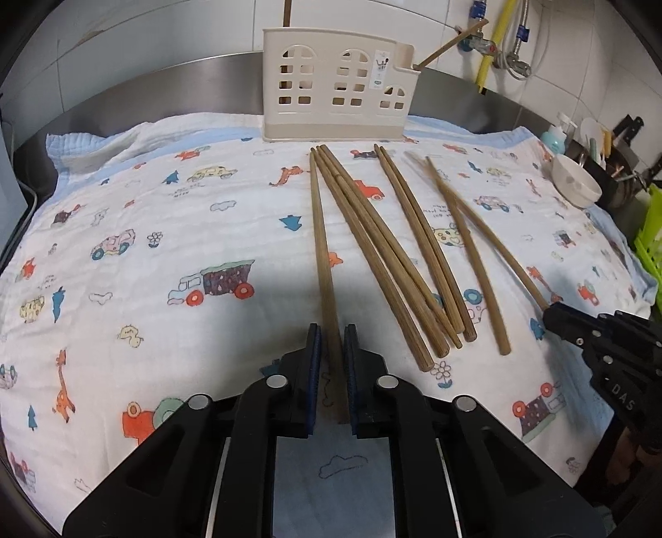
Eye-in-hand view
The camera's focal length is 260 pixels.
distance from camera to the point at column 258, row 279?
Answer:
14.4 centimetres
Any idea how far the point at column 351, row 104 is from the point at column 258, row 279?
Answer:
23.6 centimetres
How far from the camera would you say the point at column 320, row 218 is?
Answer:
17.9 centimetres
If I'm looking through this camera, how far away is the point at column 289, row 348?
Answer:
12.1 centimetres
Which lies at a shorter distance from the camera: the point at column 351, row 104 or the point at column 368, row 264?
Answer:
the point at column 368, row 264
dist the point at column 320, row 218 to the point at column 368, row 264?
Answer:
4.9 centimetres
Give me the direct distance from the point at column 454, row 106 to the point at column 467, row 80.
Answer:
8.1 centimetres
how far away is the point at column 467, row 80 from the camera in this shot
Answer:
36.9 centimetres
